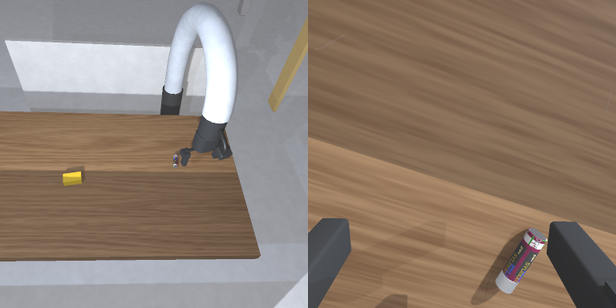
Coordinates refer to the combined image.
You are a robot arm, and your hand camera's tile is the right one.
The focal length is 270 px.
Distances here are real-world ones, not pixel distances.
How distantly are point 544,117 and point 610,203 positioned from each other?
3.26 inches

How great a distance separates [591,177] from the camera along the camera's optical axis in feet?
0.63

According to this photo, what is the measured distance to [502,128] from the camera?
177 millimetres

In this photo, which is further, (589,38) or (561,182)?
(561,182)

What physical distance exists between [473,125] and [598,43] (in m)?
0.09

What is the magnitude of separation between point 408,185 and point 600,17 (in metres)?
0.16

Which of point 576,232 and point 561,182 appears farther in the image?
point 561,182

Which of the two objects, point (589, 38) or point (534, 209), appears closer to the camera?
point (589, 38)

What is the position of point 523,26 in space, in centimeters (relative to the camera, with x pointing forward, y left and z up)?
(15.9, -3.6, 7.5)

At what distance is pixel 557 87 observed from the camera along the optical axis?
0.17m

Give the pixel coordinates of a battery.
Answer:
(520,260)

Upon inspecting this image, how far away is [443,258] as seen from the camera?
0.665 feet

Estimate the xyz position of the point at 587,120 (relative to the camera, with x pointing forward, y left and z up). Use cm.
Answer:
(17.9, -8.2, 2.2)

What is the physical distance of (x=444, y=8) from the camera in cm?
15.3

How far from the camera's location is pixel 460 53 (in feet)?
0.53

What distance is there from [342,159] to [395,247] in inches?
2.96

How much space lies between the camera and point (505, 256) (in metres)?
0.21

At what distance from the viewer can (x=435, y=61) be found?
16.1 cm
